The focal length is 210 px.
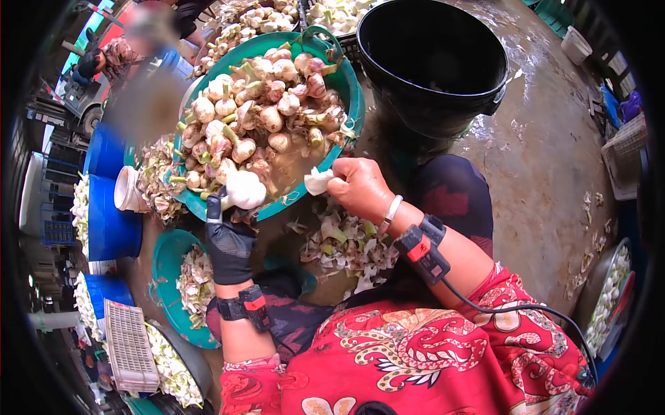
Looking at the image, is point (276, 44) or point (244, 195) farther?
point (276, 44)

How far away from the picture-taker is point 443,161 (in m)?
0.291

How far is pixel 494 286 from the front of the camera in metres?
0.185

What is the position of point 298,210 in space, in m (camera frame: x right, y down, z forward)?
(-0.119, 0.037, 0.782)

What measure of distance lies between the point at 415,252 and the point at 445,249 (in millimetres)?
63

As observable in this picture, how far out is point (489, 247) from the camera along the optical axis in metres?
0.256

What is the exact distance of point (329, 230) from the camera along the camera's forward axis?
69.1cm

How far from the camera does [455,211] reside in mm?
261

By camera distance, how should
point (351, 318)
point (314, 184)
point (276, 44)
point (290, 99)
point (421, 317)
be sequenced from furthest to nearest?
point (276, 44) → point (290, 99) → point (314, 184) → point (351, 318) → point (421, 317)

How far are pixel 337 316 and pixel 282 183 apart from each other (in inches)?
11.58

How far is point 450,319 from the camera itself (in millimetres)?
182

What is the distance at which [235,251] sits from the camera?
0.948 feet

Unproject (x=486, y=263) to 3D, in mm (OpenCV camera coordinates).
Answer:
(203, 83, 214)

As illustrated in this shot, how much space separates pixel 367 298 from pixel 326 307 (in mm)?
145

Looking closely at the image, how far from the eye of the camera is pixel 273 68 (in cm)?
40.8

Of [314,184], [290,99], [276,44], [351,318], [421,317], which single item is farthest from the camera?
[276,44]

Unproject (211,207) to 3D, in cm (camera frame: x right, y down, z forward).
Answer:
(-17.5, 1.2, 27.7)

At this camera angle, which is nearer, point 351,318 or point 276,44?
point 351,318

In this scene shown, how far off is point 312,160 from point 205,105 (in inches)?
11.82

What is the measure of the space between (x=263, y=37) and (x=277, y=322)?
0.709 meters

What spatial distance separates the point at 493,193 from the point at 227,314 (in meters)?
0.884

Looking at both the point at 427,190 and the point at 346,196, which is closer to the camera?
the point at 346,196

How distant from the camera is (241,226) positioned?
0.323 meters
